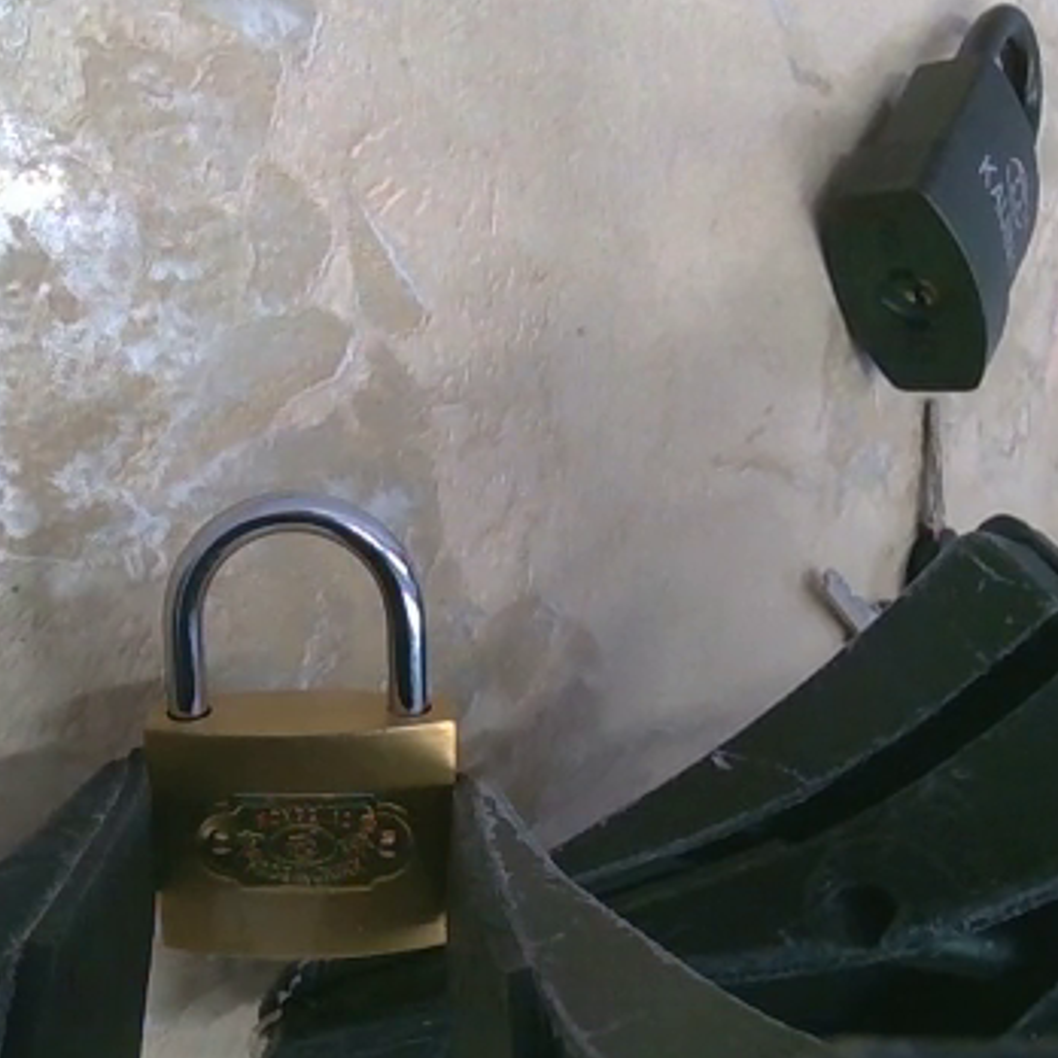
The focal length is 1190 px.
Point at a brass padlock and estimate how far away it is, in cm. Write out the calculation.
Pixel: (302, 807)
Edges: (150, 726), (454, 726)
Span in the image = 454 − 150 = 304 px
Real span ≈ 3.5 cm
Depth = focal length × real span ÷ span in the image = 1190 × 3.5 ÷ 304 = 13.7 cm
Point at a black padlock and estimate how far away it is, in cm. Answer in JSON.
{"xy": [931, 208], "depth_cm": 23.2}
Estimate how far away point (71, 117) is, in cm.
13.8
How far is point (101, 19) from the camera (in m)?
0.138
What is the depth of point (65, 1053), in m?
0.092
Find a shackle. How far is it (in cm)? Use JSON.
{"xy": [256, 518], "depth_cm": 13.2}
